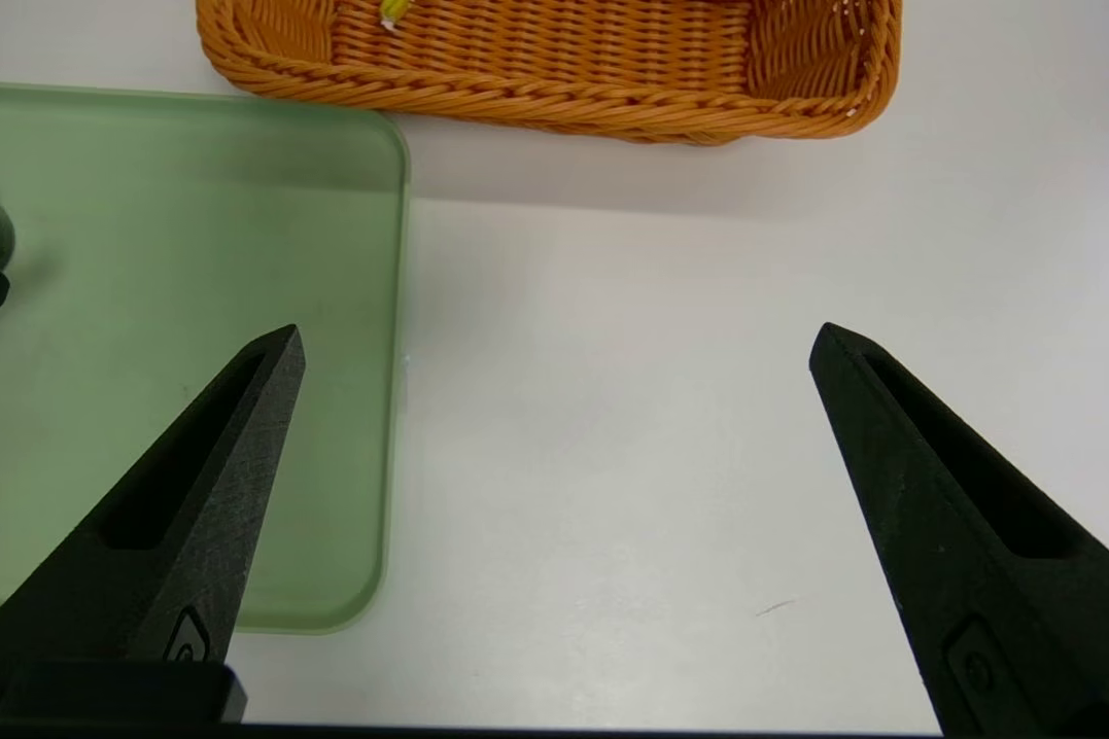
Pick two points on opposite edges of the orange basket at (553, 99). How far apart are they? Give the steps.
True size ≈ 29.1 cm
Edges: (218, 73), (899, 73)
Size in the image = 899 - 218 = 681 px
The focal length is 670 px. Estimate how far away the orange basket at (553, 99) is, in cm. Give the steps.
Depth = focal length × true size / size in the image = 670 × 29.1 / 681 = 28.6 cm
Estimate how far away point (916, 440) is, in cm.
8.8
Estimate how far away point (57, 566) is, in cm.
7.0
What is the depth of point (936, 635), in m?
0.081
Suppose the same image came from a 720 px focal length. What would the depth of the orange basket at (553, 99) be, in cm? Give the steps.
Depth = focal length × true size / size in the image = 720 × 29.1 / 681 = 30.8 cm
